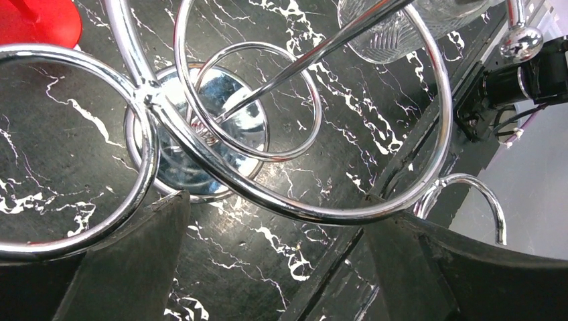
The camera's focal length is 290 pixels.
How much larger is the depth of the surface at column 533, row 82 than that of the surface at column 128, row 236? I need it in centimetres. Format: JSON
Answer:
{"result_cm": 33.0}
does the camera sit more than 30 cm from the surface at column 534, row 161
Format: JSON
Answer:
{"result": true}
Can you tell how far the surface at column 386, row 156 is from the camera? I need it in centimetres. Format: JSON
Answer:
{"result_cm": 40.7}
How far does the surface at column 534, row 161 sit from the surface at column 386, row 156? I need it in centimetres. Format: JSON
Answer:
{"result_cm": 36.4}
